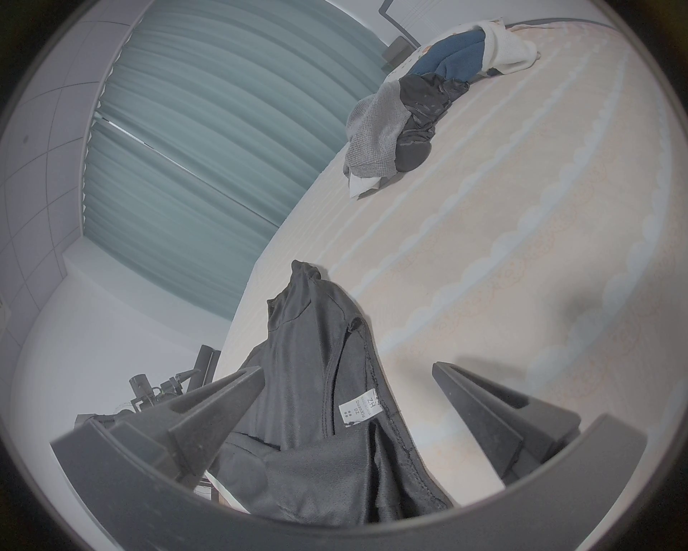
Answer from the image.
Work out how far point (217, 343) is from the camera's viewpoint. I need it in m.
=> 2.005 metres
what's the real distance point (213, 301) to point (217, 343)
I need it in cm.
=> 54.0 centimetres
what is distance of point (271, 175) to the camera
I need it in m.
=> 1.288 metres
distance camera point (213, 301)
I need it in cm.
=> 202.4 centimetres
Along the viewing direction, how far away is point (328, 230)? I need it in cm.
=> 39.2 centimetres
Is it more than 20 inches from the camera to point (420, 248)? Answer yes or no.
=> No
